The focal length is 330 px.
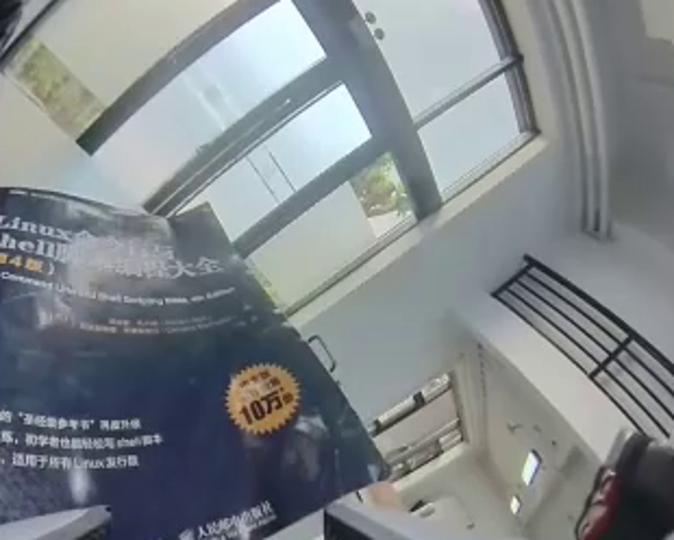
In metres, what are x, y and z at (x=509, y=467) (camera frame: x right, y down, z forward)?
(3.142, 3.056, 5.026)

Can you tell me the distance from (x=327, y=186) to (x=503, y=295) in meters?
2.62

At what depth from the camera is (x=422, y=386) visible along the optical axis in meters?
4.71

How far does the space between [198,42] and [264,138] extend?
0.91 meters

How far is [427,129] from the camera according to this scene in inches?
134.23

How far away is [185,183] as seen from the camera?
254.7cm

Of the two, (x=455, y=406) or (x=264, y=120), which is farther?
(x=455, y=406)

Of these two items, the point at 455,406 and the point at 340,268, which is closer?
the point at 340,268

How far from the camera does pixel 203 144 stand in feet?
8.26

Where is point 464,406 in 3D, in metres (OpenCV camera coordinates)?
(2.278, 2.188, 5.504)

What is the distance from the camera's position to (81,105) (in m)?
1.97

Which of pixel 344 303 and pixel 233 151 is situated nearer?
pixel 233 151

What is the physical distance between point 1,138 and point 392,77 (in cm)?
326.7

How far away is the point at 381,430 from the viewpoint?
16.752 feet

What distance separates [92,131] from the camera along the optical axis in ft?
6.64

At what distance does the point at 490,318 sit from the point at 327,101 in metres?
2.86

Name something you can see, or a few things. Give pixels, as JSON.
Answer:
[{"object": "blue book", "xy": [98, 384]}]

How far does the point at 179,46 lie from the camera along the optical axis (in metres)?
2.15
